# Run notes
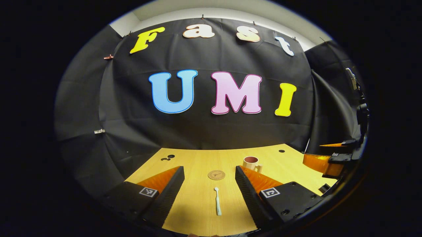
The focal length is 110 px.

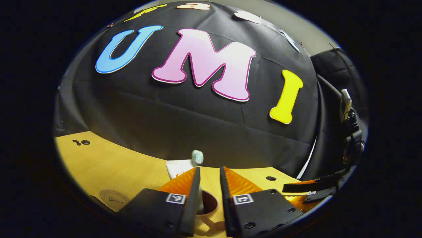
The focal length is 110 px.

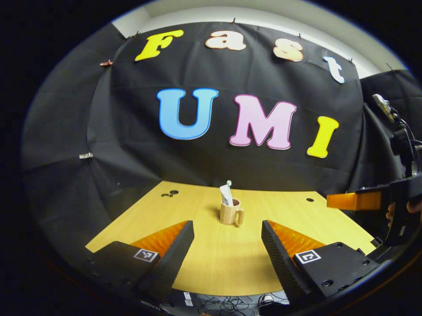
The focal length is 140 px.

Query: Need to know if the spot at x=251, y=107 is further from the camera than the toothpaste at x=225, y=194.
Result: Yes
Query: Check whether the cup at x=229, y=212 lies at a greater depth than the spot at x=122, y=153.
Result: No
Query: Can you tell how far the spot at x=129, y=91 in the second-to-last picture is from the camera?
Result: About 28.9 cm
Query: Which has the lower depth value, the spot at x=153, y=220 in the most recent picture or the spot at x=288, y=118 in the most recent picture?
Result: The spot at x=153, y=220 in the most recent picture
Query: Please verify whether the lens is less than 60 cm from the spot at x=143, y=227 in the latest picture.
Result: Yes
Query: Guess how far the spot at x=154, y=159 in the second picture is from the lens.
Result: About 35.0 cm
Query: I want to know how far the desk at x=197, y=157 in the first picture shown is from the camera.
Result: About 65.7 cm
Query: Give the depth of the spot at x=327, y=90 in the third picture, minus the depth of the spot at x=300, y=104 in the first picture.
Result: -11.2 cm
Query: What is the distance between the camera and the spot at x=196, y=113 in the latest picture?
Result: About 71.1 cm
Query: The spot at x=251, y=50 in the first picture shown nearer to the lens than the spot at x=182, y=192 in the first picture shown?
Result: No
